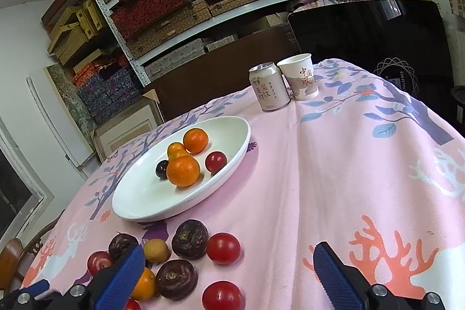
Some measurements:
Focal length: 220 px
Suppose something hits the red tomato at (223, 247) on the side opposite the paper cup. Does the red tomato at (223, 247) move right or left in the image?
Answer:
Right.
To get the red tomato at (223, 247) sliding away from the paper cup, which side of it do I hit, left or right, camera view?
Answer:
Right.
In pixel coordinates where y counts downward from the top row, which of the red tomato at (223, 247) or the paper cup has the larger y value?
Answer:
The red tomato.
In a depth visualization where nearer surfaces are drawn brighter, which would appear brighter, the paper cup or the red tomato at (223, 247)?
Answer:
The red tomato.
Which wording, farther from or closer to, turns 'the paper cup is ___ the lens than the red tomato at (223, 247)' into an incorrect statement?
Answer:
Closer to.
